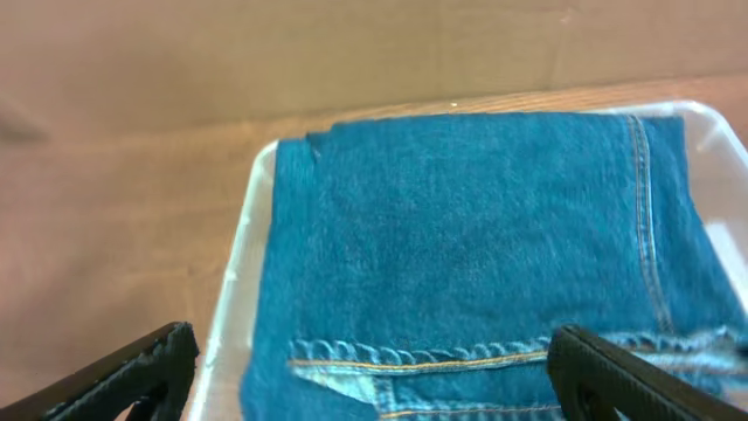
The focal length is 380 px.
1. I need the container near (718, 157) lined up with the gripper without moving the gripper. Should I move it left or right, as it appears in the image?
left
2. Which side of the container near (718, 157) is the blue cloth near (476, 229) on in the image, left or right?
left
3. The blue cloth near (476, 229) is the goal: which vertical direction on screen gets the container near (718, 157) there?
down
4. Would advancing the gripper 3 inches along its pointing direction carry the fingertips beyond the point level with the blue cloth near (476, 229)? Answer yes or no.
no
